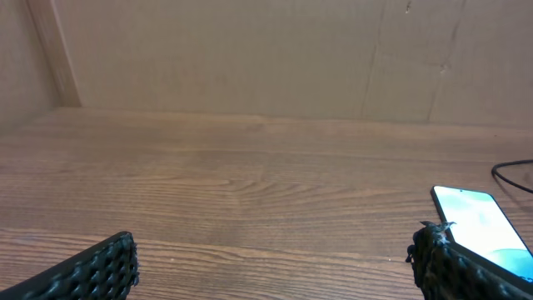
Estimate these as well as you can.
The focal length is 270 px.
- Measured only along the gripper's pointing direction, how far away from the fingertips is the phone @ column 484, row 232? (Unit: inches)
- Approx. 7 inches.
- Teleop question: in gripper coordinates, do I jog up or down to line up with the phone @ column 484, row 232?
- You'd move down.
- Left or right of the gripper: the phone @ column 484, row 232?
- Right, no doubt.
